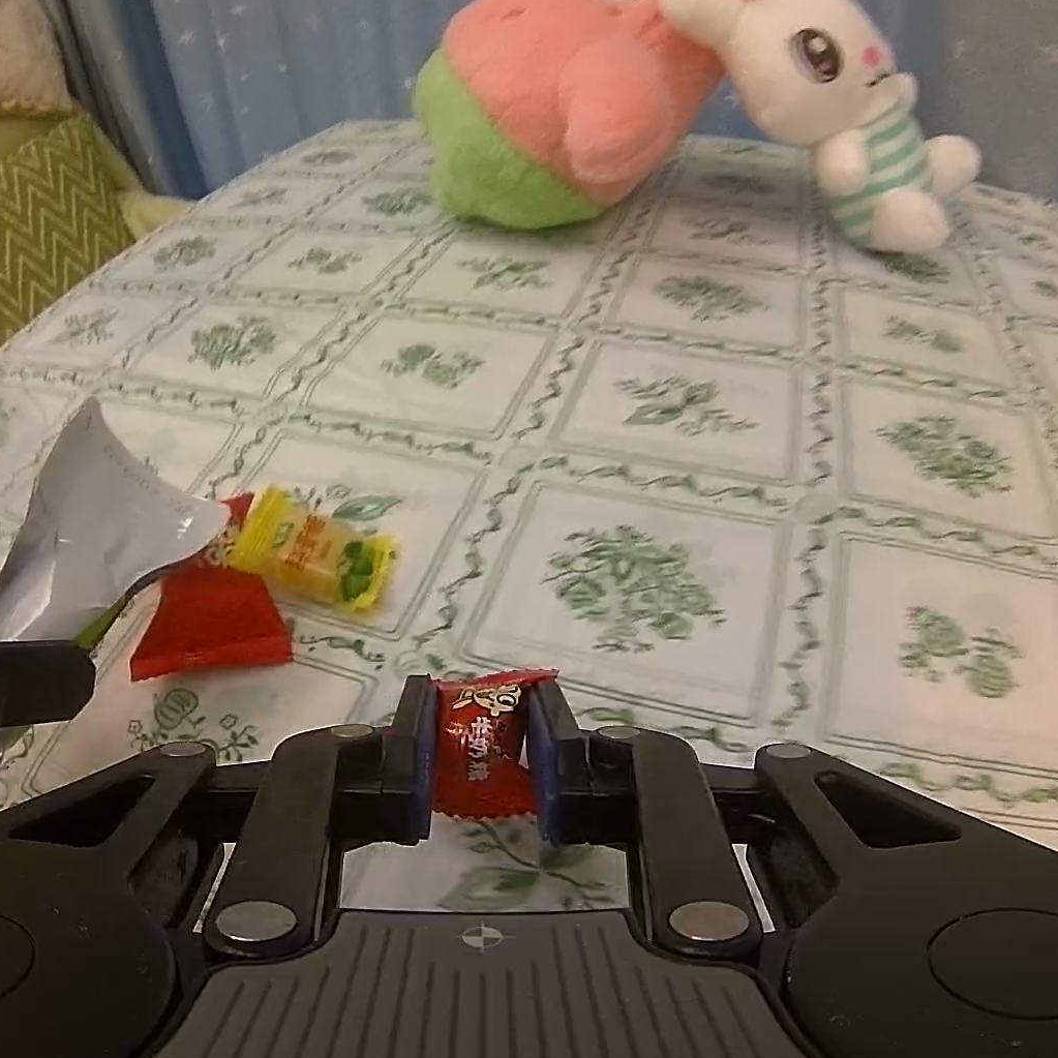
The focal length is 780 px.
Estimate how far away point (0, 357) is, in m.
0.354
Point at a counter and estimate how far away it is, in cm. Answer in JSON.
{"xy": [691, 440], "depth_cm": 25.6}
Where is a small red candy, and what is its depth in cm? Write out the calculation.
Position in the image: (481, 745)
Endpoints: (491, 820), (496, 675)
Size in pixels = √((496 − 491)² + (820 − 675)²) = 145 px
Real size ≈ 2.5 cm
Distance from the camera = focal length × real size / size in pixels = 780 × 2.5 / 145 = 13.4 cm
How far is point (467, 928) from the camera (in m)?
0.057
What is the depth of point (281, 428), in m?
0.283
